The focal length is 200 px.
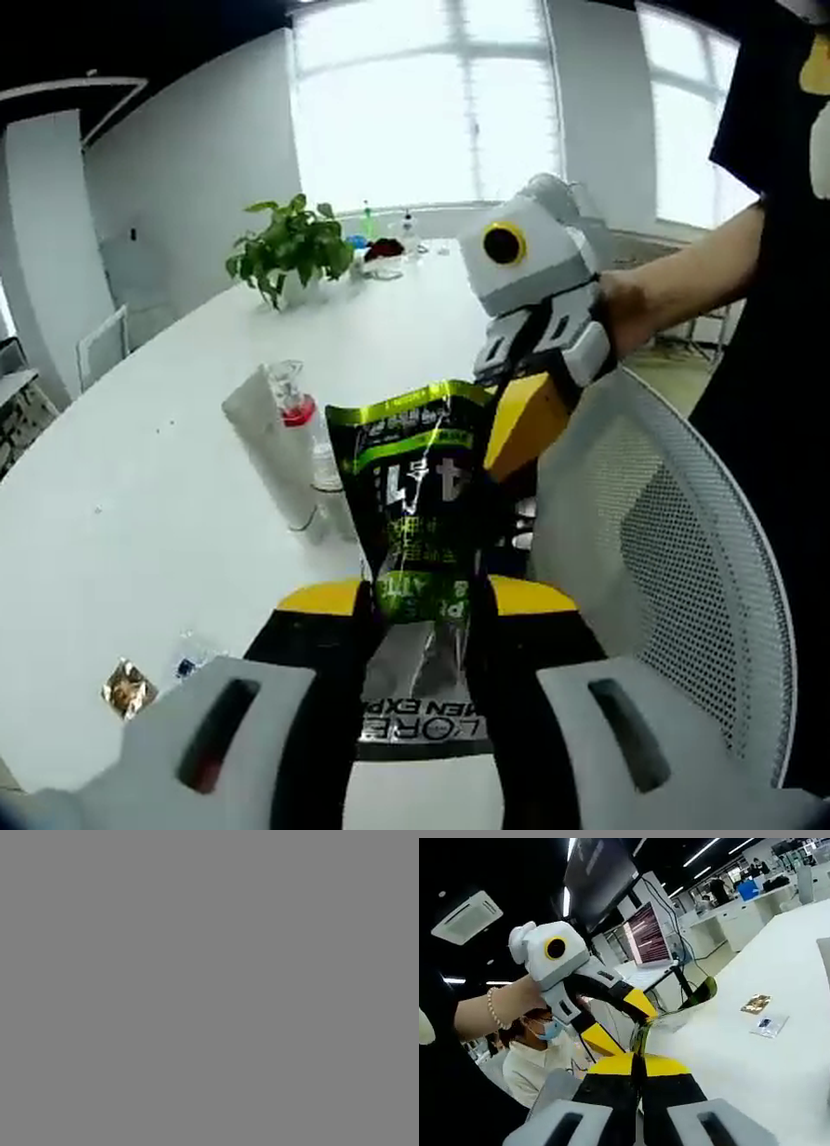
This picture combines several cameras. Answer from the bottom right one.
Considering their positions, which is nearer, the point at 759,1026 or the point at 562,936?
the point at 562,936

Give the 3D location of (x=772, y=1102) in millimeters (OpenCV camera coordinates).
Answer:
(195, 161, 181)

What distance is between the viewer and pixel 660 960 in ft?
2.43

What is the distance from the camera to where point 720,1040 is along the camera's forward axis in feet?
1.25

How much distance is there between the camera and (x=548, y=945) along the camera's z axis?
0.660 ft

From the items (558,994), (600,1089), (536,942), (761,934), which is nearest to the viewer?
(600,1089)

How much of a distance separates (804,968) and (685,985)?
562 mm

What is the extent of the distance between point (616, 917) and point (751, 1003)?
14.967 feet

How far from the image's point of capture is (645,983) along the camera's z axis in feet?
2.28

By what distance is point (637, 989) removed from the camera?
21.1cm

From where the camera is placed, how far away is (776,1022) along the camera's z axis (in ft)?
0.99

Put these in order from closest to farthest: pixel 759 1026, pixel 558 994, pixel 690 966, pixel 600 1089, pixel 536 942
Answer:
pixel 600 1089 < pixel 536 942 < pixel 558 994 < pixel 759 1026 < pixel 690 966

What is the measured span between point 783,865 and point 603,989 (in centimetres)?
593.8

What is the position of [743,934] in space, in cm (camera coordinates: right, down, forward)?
(175.1, -81.8, 243.8)

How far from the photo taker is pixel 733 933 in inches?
102.33

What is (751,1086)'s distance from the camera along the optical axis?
0.764 feet

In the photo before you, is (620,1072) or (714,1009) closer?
(620,1072)

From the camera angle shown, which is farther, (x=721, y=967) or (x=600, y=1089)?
(x=721, y=967)

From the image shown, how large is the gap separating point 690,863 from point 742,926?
319.3cm

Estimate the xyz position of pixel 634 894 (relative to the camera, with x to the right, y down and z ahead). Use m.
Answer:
(0.038, -0.421, 0.777)

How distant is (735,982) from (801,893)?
1.85m

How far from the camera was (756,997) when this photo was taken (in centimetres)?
42.1

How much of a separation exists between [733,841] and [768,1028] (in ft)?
20.16
